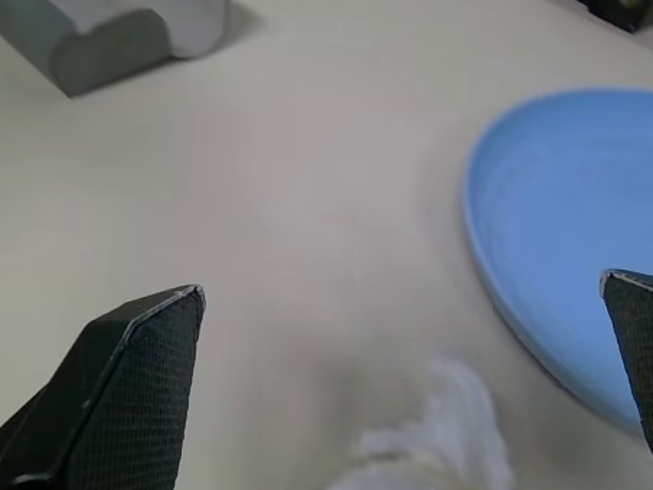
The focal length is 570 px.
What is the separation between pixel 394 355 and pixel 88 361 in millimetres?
129

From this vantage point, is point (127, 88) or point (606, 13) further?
point (606, 13)

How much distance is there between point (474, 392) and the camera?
177 millimetres

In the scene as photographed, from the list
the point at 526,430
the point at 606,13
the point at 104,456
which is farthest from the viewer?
the point at 606,13

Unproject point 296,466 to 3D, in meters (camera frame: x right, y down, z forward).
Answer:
(-0.008, 0.060, 0.154)

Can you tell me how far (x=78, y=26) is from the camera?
0.261 meters

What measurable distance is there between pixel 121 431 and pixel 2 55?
295 millimetres

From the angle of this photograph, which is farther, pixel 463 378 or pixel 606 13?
pixel 606 13

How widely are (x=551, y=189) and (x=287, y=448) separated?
16.2 cm

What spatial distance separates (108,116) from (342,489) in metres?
0.202

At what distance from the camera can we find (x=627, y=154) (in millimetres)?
270

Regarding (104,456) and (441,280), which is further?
(441,280)

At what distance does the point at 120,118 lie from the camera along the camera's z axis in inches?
10.58

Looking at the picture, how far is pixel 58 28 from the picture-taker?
25.8 cm

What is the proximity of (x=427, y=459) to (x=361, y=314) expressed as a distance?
0.055m

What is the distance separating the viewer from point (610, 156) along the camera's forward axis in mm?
267

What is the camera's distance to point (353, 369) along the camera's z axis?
180mm

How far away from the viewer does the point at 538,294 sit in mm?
201

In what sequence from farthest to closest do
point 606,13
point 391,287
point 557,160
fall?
point 606,13 > point 557,160 > point 391,287

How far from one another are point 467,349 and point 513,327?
0.056 feet

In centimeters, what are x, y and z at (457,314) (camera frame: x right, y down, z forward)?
(4.7, 2.5, 19.9)

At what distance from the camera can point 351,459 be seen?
0.517ft

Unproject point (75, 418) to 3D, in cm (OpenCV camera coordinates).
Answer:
(-2.7, 1.9, 6.1)
